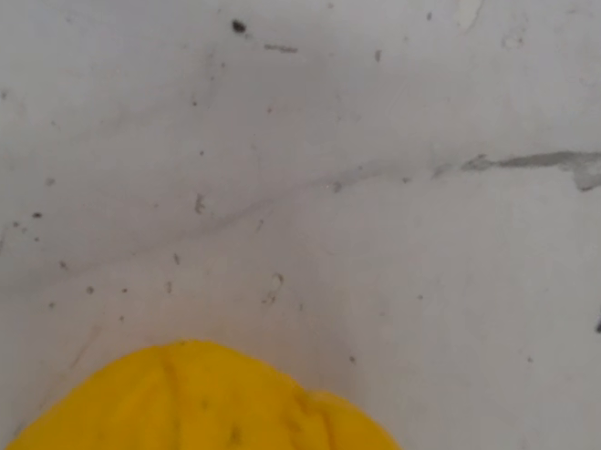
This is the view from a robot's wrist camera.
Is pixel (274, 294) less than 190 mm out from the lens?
yes
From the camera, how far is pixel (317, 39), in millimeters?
I'd say 108 mm.
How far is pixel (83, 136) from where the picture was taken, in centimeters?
9.9 cm.
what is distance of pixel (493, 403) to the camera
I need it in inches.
About 4.9 in from the camera.
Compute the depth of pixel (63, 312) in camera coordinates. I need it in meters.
Looks like 0.100 m.
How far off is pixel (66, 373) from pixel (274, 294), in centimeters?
About 3.9 cm apart.
